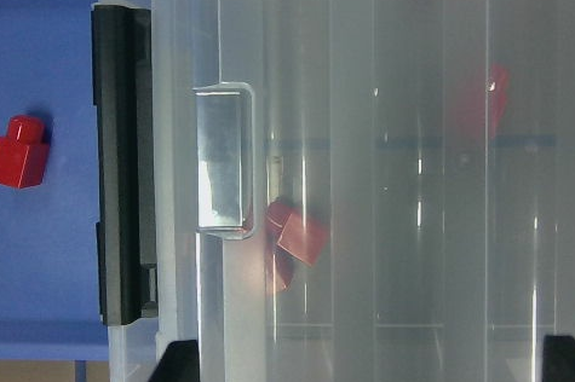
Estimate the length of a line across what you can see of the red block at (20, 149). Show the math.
Real size ≈ 5.9 cm
Edges: (11, 187), (29, 116)
Size in the image = √((29 − 11)² + (187 − 116)²) = 73 px
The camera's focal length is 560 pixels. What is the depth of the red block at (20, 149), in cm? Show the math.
Depth = focal length × real size ÷ size in the image = 560 × 5.9 ÷ 73 = 45.3 cm
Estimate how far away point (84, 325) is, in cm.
48.1
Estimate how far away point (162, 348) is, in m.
0.293
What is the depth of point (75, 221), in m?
0.478
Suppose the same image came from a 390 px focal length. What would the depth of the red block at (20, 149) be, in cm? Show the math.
Depth = focal length × real size ÷ size in the image = 390 × 5.9 ÷ 73 = 31.5 cm
